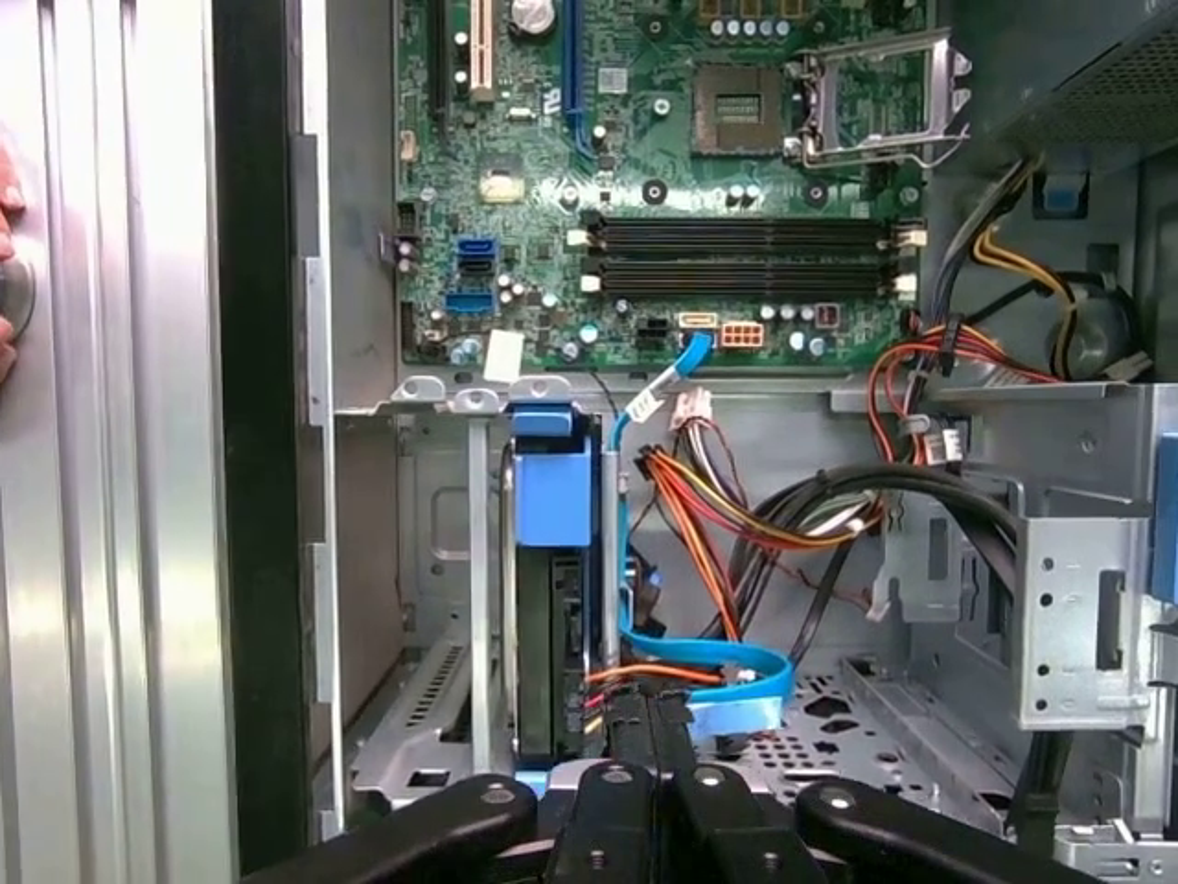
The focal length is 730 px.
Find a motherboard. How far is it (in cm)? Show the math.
Pixel: (608, 201)
Endpoints: (398, 182), (921, 186)
Apparent size = √((921 − 398)² + (186 − 182)²) = 523 px
Physical size ≈ 24.6 cm
Depth = focal length × physical size ÷ apparent size = 730 × 24.6 ÷ 523 = 34.3 cm
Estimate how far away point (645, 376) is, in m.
0.353
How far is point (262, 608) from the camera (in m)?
0.194
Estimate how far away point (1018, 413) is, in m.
0.266
